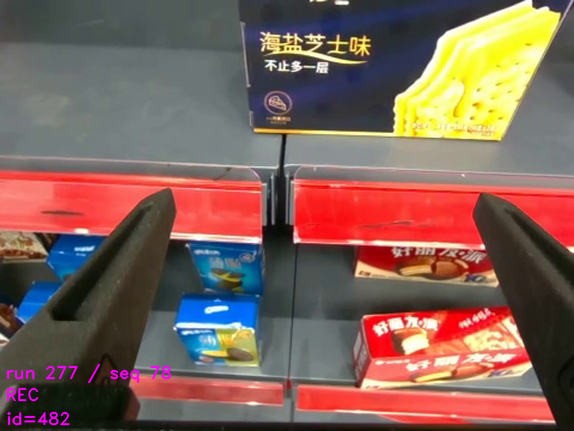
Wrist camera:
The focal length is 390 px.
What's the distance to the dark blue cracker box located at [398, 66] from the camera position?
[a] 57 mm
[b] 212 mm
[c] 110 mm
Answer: b
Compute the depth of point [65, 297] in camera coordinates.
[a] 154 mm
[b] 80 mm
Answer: b
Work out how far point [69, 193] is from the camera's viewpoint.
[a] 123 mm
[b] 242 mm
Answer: b
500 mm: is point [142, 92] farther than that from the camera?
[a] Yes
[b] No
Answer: b
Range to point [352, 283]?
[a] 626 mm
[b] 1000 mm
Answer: a
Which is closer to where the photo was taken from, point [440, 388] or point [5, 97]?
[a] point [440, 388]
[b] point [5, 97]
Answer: b
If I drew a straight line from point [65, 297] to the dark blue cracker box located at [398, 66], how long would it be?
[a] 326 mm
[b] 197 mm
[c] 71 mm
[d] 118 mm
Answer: b
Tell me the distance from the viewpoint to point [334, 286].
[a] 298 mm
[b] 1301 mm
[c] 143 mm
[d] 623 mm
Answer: d
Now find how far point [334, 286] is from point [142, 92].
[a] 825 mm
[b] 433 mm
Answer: b
